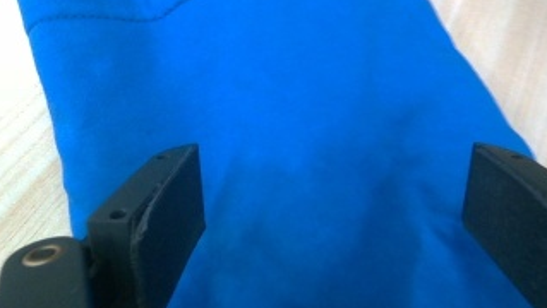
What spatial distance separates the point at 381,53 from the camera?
147mm

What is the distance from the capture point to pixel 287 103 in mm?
139

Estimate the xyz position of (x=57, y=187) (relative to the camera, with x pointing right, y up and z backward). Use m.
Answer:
(-0.073, -0.011, -0.131)

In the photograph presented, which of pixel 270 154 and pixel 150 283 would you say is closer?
pixel 150 283

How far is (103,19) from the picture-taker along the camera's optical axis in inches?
5.79

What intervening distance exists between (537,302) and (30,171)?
0.15m

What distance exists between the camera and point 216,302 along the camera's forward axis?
100 mm

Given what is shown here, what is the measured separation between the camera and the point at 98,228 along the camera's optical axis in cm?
6.4

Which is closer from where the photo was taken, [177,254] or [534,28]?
[177,254]

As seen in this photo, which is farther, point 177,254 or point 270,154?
point 270,154

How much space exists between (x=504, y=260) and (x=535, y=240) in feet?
0.04

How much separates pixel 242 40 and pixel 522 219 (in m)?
0.12

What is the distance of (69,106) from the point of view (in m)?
0.13

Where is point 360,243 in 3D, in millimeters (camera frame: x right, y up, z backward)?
(29, -29, -121)

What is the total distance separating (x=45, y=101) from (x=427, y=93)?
0.475 feet

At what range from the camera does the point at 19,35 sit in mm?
155

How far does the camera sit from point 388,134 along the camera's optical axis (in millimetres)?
135

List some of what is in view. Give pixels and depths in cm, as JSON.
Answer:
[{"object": "blue cloth", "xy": [294, 108], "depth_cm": 13.9}]
